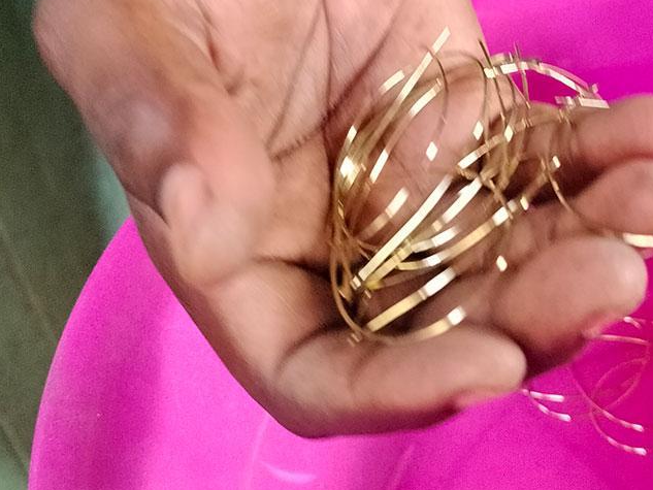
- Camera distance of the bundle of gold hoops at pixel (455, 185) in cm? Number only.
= 32.6
